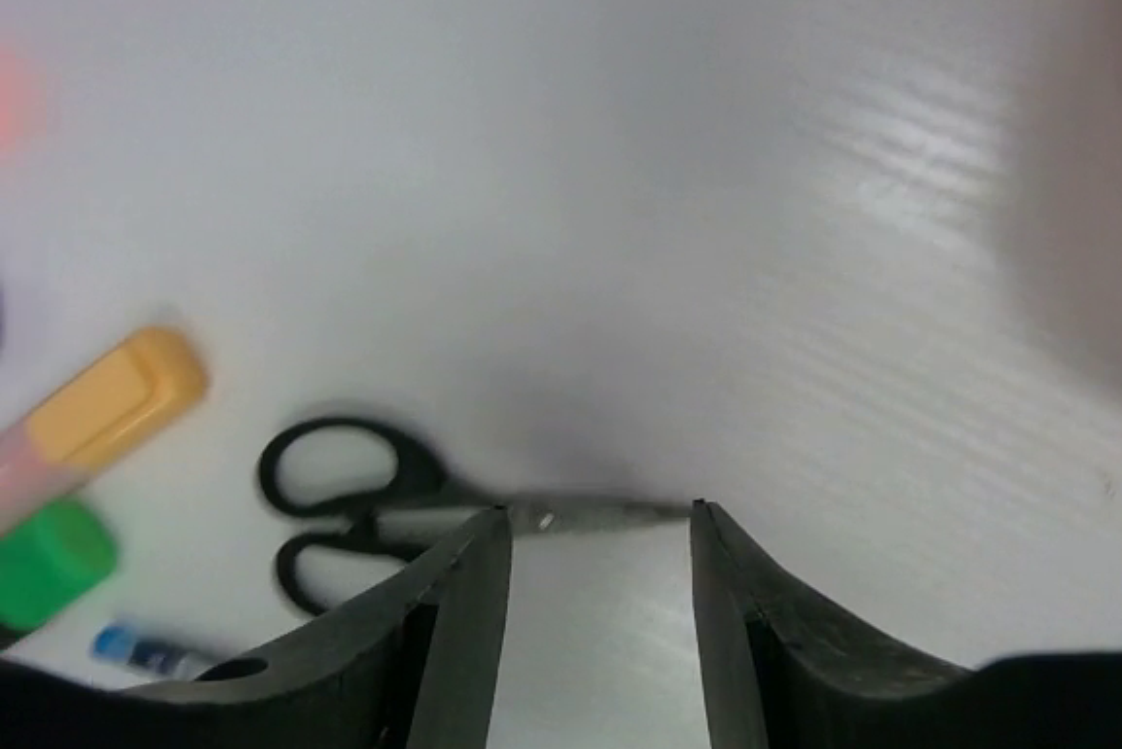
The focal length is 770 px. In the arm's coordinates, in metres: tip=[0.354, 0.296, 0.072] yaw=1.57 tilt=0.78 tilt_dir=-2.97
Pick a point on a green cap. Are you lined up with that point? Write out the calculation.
Green cap: pixel (63, 551)
Where the gripper would land, going straight down: (634, 481)
Offset right in the image ≈ -0.157 m
Offset up in the image ≈ -0.019 m
Image right, in the arm's axes = (cos(yaw), sin(yaw)) = (cos(1.57), sin(1.57)) = (0.001, 1.000)
Image up, in the arm's axes = (-sin(yaw), cos(yaw)) = (-1.000, 0.001)
Move = offset right · image right + offset up · image up = -0.157 · (0.001, 1.000) + (-0.019) · (-1.000, 0.001) = (0.019, -0.157) m
Goal = tip + move = (0.354, 0.296) + (0.019, -0.157) = (0.373, 0.139) m
Length of the move = √(0.019² + (-0.157)²) = 0.158 m
Lined up (within 0.02 m)? 0.158 ≥ 0.02, so no
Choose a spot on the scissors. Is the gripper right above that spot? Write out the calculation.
Scissors: pixel (395, 518)
Where the gripper would land, going straight down: (634, 481)
Offset right in the image ≈ -0.064 m
Offset up in the image ≈ -0.011 m
Image right, in the arm's axes = (cos(yaw), sin(yaw)) = (cos(1.57), sin(1.57)) = (0.001, 1.000)
Image up, in the arm's axes = (-sin(yaw), cos(yaw)) = (-1.000, 0.001)
Move = offset right · image right + offset up · image up = -0.064 · (0.001, 1.000) + (-0.011) · (-1.000, 0.001) = (0.011, -0.064) m
Goal = tip + move = (0.354, 0.296) + (0.011, -0.064) = (0.365, 0.232) m
Length of the move = √(0.011² + (-0.064)²) = 0.065 m
Lined up (within 0.02 m)? 0.065 ≥ 0.02, so no
